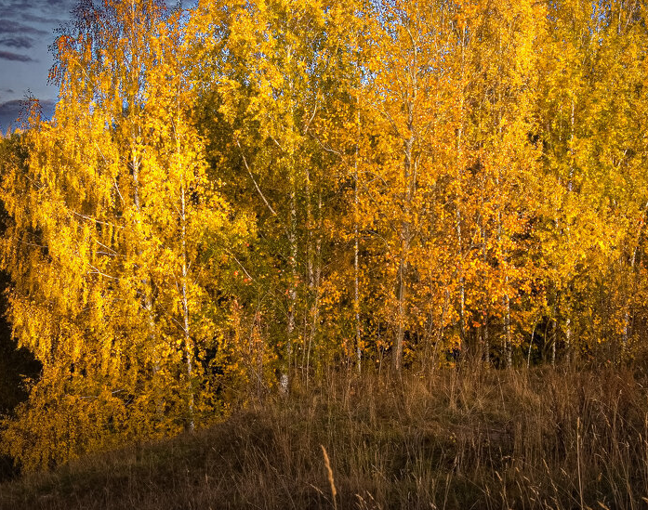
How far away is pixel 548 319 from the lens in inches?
635

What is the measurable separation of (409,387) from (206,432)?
312 cm

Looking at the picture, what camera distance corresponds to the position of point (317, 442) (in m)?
6.72

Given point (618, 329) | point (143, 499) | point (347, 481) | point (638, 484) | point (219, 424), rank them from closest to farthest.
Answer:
point (638, 484), point (347, 481), point (143, 499), point (219, 424), point (618, 329)

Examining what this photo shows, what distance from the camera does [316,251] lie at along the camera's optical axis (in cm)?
1465

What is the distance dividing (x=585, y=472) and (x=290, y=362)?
9.57 m

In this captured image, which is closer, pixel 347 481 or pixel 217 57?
pixel 347 481

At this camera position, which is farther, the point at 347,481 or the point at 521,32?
the point at 521,32

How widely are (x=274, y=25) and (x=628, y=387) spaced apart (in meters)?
11.5

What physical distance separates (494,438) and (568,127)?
38.1 ft

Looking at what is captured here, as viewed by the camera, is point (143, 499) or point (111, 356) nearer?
point (143, 499)

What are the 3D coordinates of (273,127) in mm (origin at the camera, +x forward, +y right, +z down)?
(13277, -1120, -2883)

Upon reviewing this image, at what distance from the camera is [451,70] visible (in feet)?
41.1

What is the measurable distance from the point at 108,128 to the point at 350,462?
35.9ft

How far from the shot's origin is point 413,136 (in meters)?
12.2

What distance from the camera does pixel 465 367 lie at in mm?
9390

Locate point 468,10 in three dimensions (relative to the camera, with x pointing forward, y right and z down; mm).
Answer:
(12378, 3142, -5340)

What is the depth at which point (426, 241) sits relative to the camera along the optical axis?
12.3 meters

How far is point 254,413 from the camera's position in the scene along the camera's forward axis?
8.42m

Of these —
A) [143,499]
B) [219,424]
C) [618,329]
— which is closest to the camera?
[143,499]

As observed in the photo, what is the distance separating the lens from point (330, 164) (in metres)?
14.0

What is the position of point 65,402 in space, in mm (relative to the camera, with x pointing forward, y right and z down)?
(13398, -5537, 3160)

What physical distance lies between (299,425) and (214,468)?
1.11 m
